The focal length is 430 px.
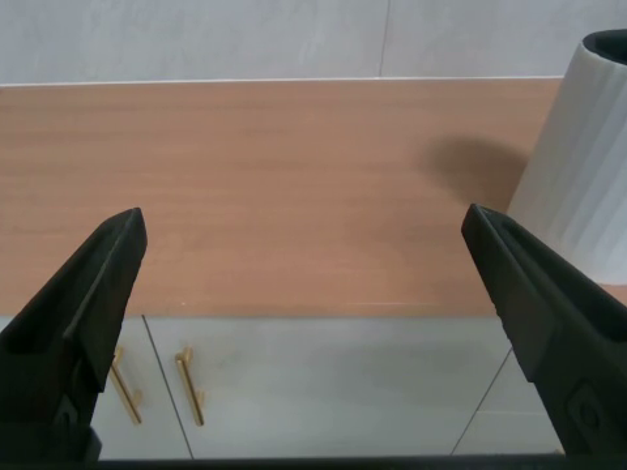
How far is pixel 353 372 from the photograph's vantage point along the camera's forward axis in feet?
1.647

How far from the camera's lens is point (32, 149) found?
24.66 inches

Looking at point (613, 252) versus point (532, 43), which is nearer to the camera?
point (613, 252)

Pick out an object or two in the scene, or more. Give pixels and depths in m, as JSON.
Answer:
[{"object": "wooden countertop", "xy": [250, 170], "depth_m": 0.593}, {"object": "white ribbed holder", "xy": [625, 156], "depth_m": 0.376}, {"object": "tiled wall", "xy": [186, 38], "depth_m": 0.804}]

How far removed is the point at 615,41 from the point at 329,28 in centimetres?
52.2

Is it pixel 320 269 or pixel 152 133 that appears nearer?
pixel 320 269

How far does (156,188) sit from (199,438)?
38.0cm

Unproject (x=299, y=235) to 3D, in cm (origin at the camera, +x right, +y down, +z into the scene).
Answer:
(-1.7, 0.0, 48.8)

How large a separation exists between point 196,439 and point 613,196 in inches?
23.99

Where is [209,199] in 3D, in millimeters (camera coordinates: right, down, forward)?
(-135, -47, 537)

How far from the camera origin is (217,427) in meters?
0.596

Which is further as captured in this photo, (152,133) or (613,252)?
(152,133)

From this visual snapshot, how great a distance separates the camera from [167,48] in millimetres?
813

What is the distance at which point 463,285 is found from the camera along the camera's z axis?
17.22 inches

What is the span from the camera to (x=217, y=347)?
1.456 ft

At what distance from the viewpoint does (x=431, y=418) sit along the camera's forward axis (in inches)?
24.02

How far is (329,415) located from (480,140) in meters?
0.478

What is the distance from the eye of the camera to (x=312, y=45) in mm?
836
